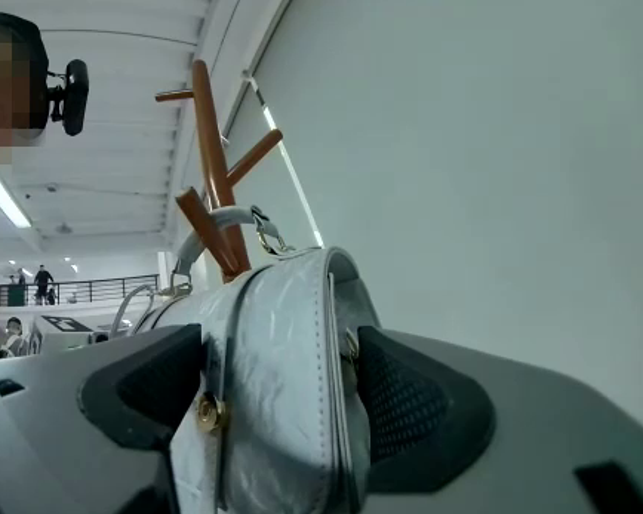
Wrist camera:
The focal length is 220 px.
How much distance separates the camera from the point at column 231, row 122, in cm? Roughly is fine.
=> 121 cm
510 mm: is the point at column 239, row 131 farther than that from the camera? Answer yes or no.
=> yes
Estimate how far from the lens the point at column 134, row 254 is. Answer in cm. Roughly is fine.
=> 239 cm
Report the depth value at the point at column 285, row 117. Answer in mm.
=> 832 mm
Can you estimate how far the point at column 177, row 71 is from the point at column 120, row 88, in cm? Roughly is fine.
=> 42 cm
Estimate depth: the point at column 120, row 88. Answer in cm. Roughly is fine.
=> 83 cm
